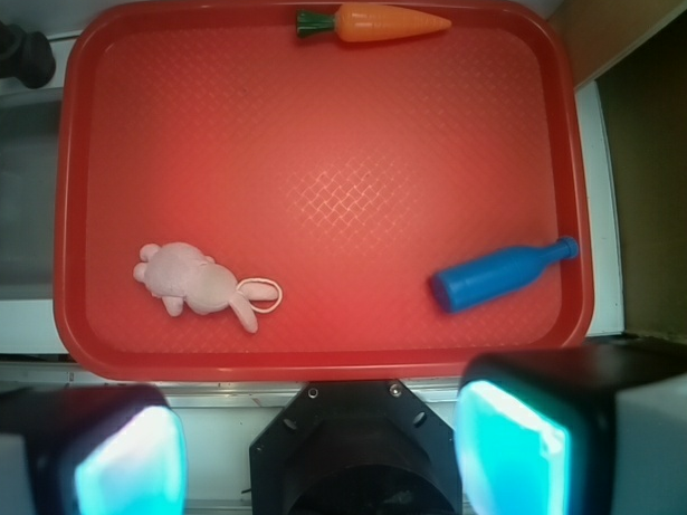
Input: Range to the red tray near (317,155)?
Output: 0.285 m
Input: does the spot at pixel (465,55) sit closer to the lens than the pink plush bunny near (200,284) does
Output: no
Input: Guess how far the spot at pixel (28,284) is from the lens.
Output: 0.271 m
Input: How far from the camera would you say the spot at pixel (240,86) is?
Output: 0.285 m
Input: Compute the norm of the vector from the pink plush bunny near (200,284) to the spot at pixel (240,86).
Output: 0.159 m
